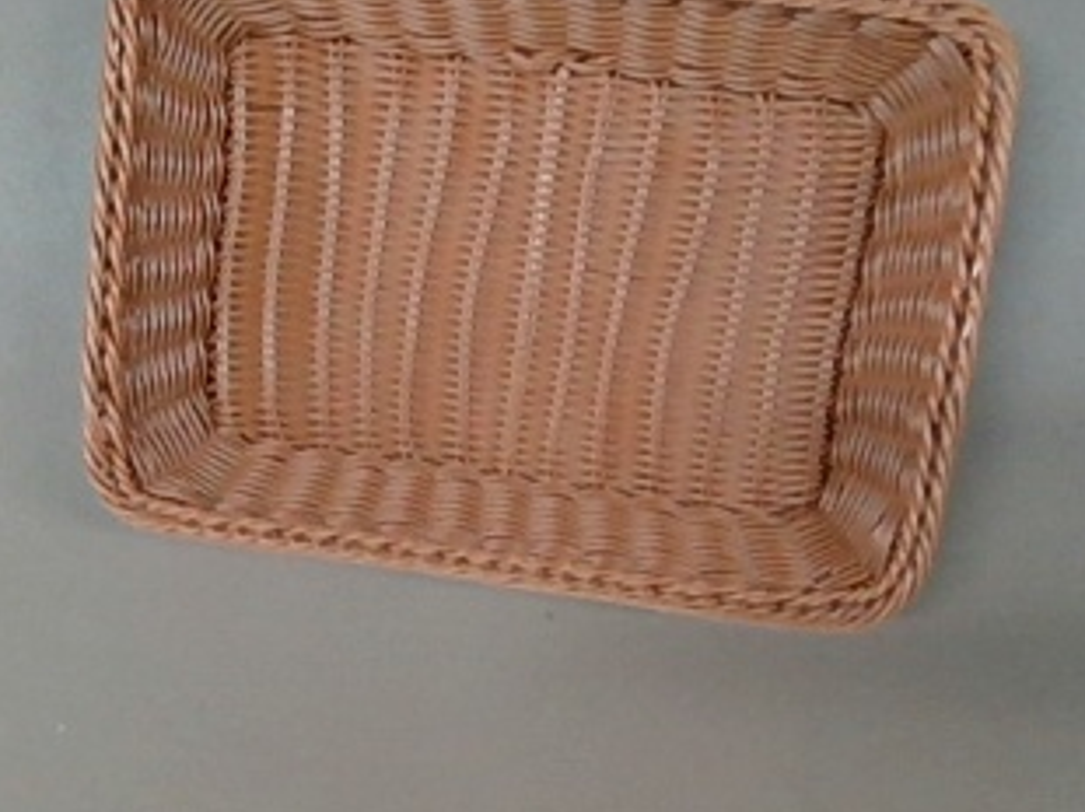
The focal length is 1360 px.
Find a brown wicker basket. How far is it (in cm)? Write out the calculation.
Location: (533, 257)
Edge pixels: (95, 201), (975, 321)
Size in pixels = √((975 − 95)² + (321 − 201)²) = 888 px
Real size ≈ 34.4 cm
Depth = focal length × real size / size in pixels = 1360 × 34.4 / 888 = 52.7 cm
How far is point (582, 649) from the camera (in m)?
0.616
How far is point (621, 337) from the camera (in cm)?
58.3
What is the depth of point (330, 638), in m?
0.623
